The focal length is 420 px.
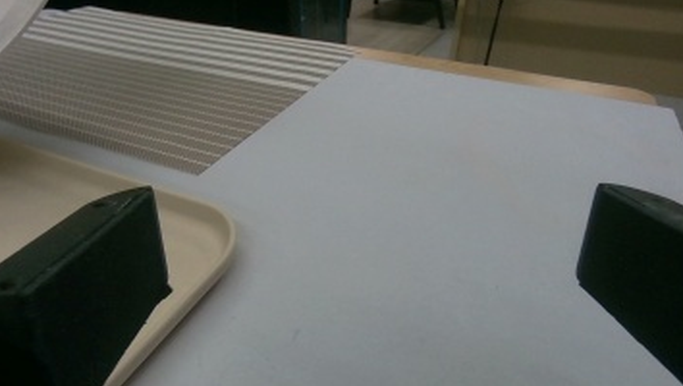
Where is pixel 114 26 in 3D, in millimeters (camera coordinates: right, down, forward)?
(-302, -222, 562)

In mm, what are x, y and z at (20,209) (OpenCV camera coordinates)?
(-183, 9, 236)

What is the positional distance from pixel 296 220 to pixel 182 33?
40.8 centimetres

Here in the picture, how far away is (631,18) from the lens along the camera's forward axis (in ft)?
4.07

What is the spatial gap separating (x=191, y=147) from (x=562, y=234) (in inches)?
9.64

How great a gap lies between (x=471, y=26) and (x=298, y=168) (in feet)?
4.39

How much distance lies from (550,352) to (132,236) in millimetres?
162

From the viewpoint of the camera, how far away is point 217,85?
39.4cm

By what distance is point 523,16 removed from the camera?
1342mm

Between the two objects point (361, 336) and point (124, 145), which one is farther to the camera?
point (124, 145)

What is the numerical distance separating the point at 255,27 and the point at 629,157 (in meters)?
1.42

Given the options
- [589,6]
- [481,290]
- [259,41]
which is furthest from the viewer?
[589,6]

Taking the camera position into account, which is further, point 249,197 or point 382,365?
point 249,197

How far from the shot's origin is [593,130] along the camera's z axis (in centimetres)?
32.6

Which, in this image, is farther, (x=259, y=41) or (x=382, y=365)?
(x=259, y=41)

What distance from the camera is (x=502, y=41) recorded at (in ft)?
4.59

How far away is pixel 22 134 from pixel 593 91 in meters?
0.52

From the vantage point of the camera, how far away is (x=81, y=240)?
64 millimetres

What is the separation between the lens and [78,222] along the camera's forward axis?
0.07 m

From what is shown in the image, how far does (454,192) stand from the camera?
0.848ft

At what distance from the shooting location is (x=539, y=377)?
157mm

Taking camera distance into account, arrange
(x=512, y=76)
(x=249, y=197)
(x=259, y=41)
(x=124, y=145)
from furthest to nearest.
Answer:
(x=259, y=41), (x=512, y=76), (x=124, y=145), (x=249, y=197)

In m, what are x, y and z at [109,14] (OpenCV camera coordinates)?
(-0.340, -0.261, 0.618)
